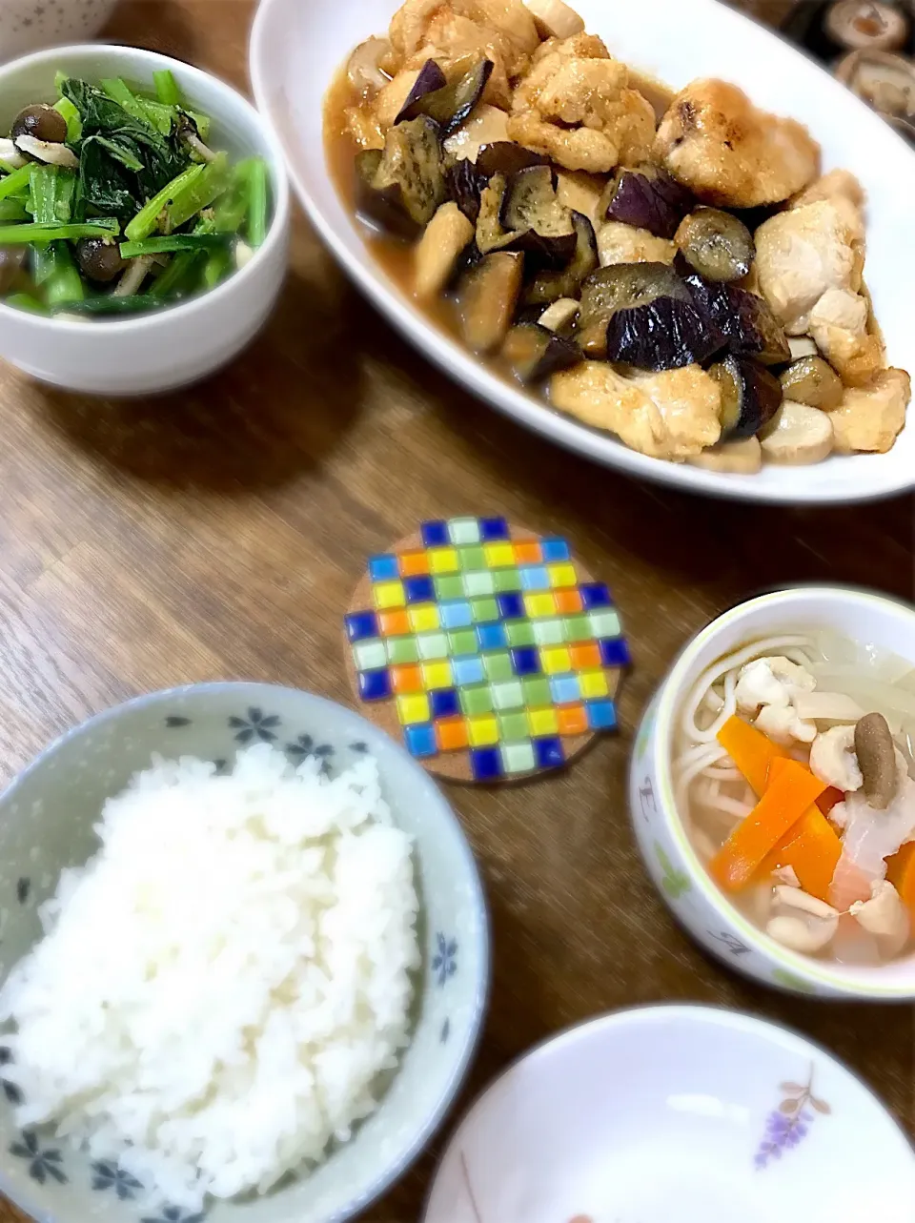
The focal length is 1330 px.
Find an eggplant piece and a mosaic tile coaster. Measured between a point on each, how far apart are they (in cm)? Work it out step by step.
Eggplant piece: pixel (642, 318), depth: about 45.5 cm
Mosaic tile coaster: pixel (486, 649), depth: about 44.0 cm
Offset in the image plane: about 12.6 cm
Depth offset = 45.5 - 44.0 = 1.5 cm
Straight-line distance = sqrt(offset in the image plane^2 + depth offset^2) = sqrt(12.6^2 + 1.5^2) = 12.7 cm
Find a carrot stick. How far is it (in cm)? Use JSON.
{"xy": [766, 825], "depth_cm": 38.9}
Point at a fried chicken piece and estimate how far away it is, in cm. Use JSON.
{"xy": [645, 407], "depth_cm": 44.6}
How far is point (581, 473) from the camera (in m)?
0.475
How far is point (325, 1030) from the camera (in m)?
0.353
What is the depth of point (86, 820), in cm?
37.9
